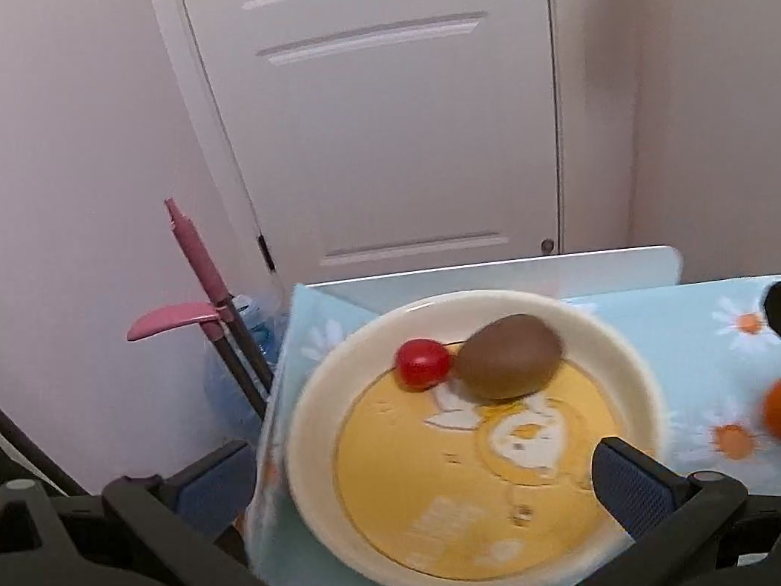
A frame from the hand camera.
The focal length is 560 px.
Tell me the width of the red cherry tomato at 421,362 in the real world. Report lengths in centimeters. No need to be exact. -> The width across the red cherry tomato at 421,362 works out to 3 centimeters.
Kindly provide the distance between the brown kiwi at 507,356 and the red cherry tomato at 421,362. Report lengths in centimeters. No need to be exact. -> Taking depth into account, the brown kiwi at 507,356 and the red cherry tomato at 421,362 are 5 centimeters apart.
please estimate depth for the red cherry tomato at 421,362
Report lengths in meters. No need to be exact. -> The range from the camera to the red cherry tomato at 421,362 is 0.33 meters.
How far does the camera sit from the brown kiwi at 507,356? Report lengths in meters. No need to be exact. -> The z-distance from the camera to the brown kiwi at 507,356 is 0.31 meters.
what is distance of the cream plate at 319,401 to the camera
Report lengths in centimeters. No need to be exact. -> The camera is separated from the cream plate at 319,401 by 32 centimeters.
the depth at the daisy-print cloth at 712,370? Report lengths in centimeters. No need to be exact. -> Relative to the camera, the daisy-print cloth at 712,370 sits at a depth of 33 centimeters.
